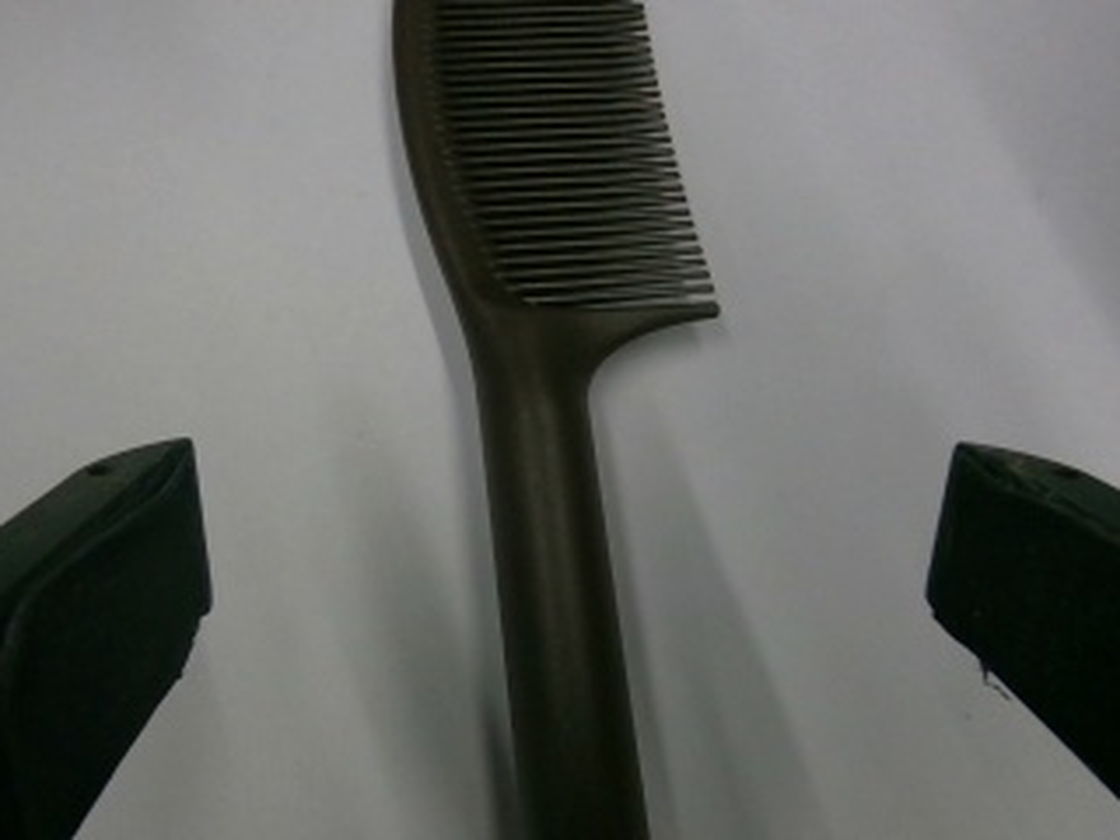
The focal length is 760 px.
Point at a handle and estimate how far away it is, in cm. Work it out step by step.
Position in the image: (558, 603)
Opposite edges: (503, 614), (614, 599)
Size in the image = √((614 − 503)² + (614 − 599)²) = 112 px
Actual size ≈ 1.8 cm
Distance from the camera = focal length × actual size ÷ size in the image = 760 × 1.8 ÷ 112 = 12.2 cm
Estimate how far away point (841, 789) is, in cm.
12.6
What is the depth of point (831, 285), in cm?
14.6
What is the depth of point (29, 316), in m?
0.147
